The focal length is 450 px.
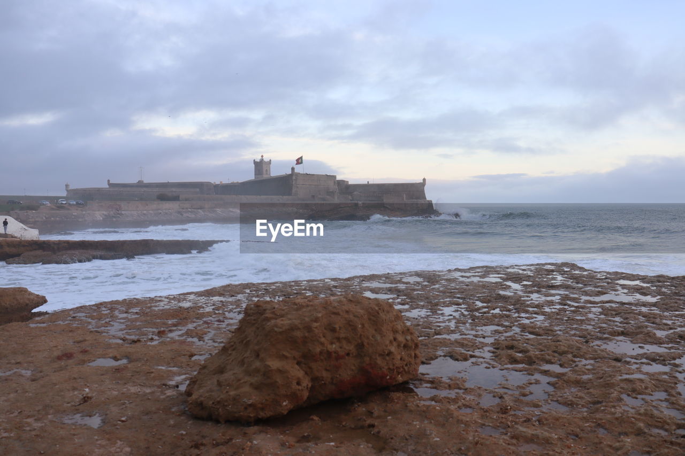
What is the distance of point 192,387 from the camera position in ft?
10.6

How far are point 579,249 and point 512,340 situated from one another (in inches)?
524

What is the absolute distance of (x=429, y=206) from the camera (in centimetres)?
4341

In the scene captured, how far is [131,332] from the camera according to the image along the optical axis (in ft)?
17.0

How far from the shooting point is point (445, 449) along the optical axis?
2.53 metres

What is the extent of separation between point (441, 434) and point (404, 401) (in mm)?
567

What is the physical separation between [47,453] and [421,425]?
2.11 m

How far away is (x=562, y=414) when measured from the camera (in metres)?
3.00

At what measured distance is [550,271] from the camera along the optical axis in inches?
378

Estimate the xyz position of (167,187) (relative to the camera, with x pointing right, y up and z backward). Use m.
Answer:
(-18.75, 4.35, -48.56)

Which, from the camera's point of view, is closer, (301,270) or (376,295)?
(376,295)

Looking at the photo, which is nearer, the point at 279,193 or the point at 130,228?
the point at 130,228

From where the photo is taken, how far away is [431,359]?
418 centimetres

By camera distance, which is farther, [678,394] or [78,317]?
[78,317]

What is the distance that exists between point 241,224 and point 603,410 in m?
33.2

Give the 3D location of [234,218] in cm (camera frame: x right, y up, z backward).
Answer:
(-897, 76, -3775)

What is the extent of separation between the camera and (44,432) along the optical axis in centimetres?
267

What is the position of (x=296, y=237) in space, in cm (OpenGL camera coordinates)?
(-221, -47, -2197)

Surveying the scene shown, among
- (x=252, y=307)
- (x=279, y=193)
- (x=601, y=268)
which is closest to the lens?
(x=252, y=307)

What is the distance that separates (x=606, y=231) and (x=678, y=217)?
27.1 m

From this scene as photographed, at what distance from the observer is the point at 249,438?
2.68 meters

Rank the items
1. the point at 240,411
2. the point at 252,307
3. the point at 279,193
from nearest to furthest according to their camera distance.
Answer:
the point at 240,411 < the point at 252,307 < the point at 279,193

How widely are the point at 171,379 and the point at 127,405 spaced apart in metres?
0.55
